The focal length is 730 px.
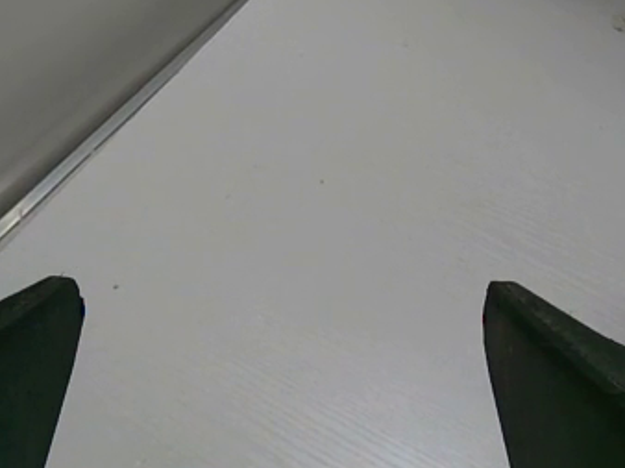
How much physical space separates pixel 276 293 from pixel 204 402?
0.253 feet

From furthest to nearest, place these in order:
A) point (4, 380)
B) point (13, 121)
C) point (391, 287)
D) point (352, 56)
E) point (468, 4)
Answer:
point (468, 4) > point (352, 56) > point (13, 121) > point (391, 287) > point (4, 380)

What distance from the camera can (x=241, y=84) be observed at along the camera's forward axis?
520 mm

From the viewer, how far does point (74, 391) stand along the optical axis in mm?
390

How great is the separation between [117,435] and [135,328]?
0.201 feet

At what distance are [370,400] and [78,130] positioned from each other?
0.296m

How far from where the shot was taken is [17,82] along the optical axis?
0.452m

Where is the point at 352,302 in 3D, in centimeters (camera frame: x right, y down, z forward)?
(2.3, 4.0, 43.1)

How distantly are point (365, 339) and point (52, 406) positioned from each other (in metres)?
0.293

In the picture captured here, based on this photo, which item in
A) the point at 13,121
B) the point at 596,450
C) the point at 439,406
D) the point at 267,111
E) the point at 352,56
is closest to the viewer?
the point at 596,450

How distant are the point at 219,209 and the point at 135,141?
0.080 m

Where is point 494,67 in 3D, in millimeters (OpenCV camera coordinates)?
(138, -126, 548)

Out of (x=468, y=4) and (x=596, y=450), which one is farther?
(x=468, y=4)

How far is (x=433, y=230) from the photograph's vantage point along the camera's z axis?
463mm

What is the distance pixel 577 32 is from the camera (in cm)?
57.6

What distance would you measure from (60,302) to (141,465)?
0.841 ft

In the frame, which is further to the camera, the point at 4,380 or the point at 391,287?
the point at 391,287

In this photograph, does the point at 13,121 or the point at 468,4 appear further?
the point at 468,4

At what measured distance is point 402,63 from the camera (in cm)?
54.2

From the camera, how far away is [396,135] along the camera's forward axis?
1.651 ft

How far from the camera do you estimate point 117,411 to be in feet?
1.266

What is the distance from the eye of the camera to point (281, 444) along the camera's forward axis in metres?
0.383

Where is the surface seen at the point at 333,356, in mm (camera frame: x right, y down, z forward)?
(12, 69, 412)
